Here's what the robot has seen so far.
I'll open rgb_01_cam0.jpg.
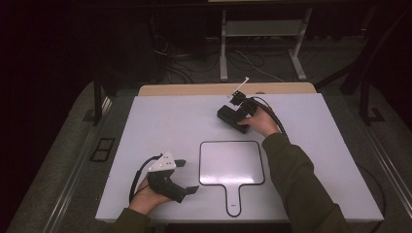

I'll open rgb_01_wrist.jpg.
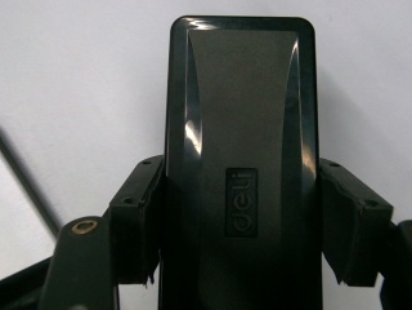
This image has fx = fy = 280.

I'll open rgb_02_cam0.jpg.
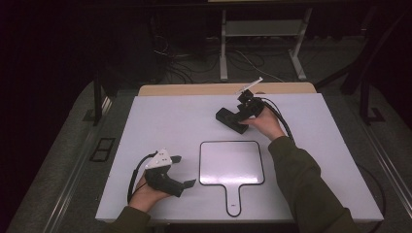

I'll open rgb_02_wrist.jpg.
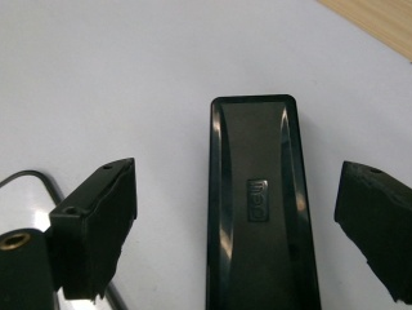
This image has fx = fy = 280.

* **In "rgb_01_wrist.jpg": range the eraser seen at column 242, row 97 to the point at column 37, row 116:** 5 inches
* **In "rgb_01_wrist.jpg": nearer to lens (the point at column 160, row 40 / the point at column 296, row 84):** the point at column 296, row 84
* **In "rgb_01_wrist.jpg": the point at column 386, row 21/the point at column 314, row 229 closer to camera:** the point at column 314, row 229
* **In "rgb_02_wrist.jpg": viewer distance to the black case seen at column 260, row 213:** 5 inches
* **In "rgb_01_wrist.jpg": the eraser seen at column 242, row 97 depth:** 3 inches
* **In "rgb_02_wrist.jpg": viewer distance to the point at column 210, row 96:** 8 inches
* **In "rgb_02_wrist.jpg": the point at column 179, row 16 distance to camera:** 9 inches
